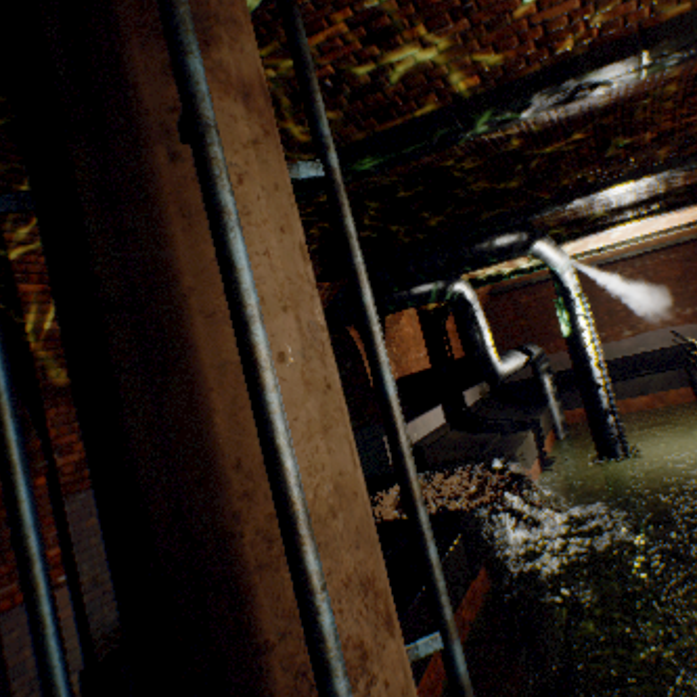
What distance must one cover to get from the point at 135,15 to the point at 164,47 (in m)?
0.15

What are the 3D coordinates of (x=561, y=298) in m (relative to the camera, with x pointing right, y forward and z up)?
(5.97, 18.80, 1.46)

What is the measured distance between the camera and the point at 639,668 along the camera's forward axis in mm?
15101

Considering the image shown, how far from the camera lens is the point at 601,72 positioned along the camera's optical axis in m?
4.44

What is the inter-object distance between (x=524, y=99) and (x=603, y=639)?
15214 millimetres

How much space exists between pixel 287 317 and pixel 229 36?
44.1 inches

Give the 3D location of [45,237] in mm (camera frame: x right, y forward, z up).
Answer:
(-1162, 2522, 429)

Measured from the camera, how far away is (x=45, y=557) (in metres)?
2.43

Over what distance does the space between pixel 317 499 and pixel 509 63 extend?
3.38 meters

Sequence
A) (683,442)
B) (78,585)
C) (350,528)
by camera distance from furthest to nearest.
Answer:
(683,442) > (78,585) > (350,528)

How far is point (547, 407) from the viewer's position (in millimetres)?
23305

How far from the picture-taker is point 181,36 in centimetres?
204

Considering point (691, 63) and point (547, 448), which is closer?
point (691, 63)

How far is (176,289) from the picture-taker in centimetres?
226

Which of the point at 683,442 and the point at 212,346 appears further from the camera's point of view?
the point at 683,442

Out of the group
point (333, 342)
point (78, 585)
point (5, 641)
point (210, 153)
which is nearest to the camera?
point (210, 153)

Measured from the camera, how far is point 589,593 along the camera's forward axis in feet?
61.1

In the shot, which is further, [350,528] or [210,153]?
[350,528]

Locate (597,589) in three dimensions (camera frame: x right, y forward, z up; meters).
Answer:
(6.84, 19.01, -6.57)

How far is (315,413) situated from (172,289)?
668 millimetres

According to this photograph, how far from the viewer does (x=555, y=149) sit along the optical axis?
790 cm

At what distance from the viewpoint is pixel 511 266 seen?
18.8 metres

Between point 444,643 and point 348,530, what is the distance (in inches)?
35.4
